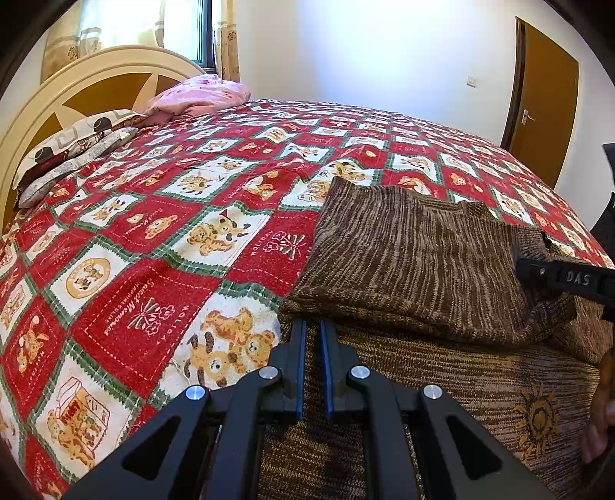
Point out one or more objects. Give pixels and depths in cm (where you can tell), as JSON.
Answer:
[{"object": "red checked teddy-bear quilt", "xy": [154, 269], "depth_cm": 15.5}, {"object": "pink pillow", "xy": [200, 92], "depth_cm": 83.4}, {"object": "brown door", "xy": [546, 96]}, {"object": "brown knit sweater", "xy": [467, 374], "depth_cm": 10.0}, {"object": "cream headboard", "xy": [96, 77]}]

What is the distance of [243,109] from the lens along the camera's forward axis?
795 mm

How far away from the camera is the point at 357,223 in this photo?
0.18 metres

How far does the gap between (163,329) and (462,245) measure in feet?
0.76

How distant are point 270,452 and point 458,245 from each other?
0.20m

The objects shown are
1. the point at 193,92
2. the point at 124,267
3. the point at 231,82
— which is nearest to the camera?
the point at 124,267

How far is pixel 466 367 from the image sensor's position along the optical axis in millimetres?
103

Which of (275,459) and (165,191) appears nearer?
(275,459)

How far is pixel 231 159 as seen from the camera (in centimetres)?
35.3

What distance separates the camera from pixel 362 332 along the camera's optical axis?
122 millimetres

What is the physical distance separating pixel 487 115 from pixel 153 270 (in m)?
2.54

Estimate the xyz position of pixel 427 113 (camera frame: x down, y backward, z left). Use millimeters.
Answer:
(-1348, -1600, -1044)

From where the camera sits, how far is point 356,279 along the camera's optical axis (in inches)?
5.13

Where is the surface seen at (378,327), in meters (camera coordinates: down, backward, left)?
(0.034, -0.122, -0.037)

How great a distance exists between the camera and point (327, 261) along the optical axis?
0.468 feet

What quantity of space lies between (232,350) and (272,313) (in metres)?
0.03

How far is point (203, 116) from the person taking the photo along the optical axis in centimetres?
72.1
